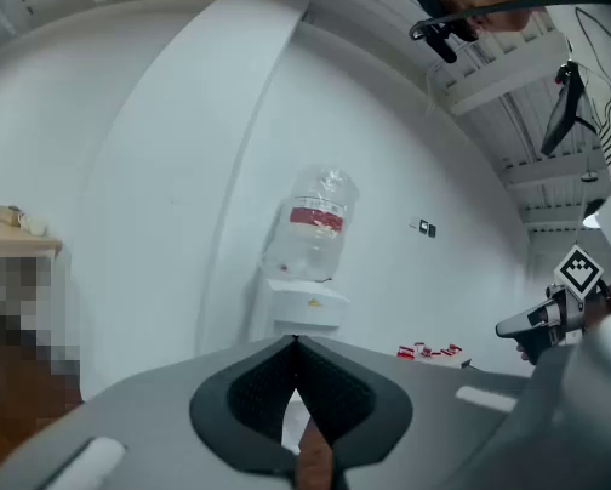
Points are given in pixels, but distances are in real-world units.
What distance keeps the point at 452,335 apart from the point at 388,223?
138.1cm

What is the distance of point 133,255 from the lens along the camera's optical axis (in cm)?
46.5

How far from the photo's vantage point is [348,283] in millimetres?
1006

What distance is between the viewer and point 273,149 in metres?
0.865

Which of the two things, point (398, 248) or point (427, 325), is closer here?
point (398, 248)

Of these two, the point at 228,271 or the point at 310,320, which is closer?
the point at 310,320

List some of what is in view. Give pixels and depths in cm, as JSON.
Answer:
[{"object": "dispenser", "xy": [309, 296], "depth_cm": 57.8}]

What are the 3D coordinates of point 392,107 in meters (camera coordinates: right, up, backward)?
(0.663, 1.032, -1.140)

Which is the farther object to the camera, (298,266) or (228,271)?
(228,271)

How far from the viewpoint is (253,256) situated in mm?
836

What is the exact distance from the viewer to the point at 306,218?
63.9 cm

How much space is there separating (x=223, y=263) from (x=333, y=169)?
2.046ft

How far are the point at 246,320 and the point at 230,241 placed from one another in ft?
1.289

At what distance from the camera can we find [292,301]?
558 mm

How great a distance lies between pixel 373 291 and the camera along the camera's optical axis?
3.507ft

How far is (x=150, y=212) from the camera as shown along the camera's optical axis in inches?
19.15

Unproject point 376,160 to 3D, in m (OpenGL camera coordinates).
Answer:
(0.450, 0.531, -1.074)

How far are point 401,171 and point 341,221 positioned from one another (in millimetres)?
825
